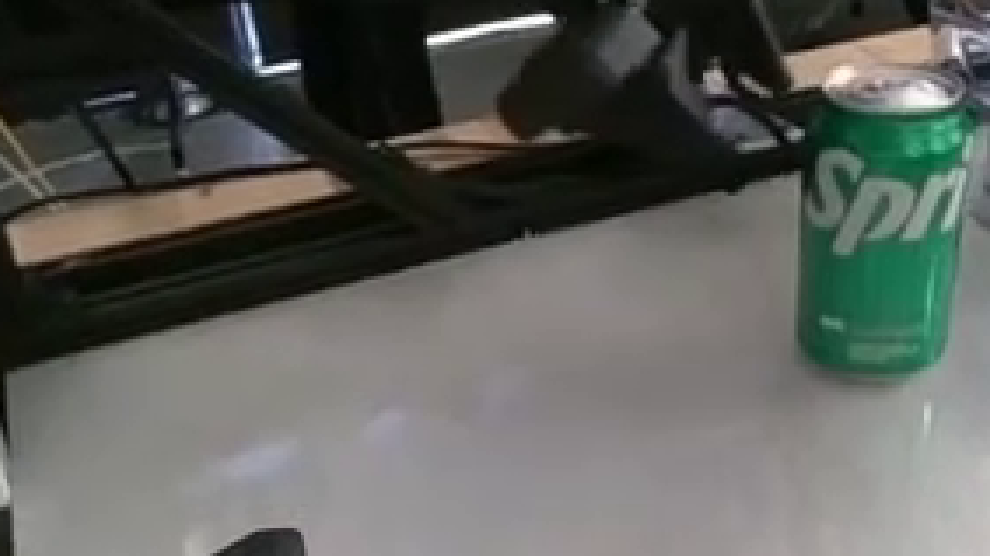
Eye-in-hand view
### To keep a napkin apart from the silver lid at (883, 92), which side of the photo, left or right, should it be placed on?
Left.

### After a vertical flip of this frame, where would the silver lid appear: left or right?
Right.

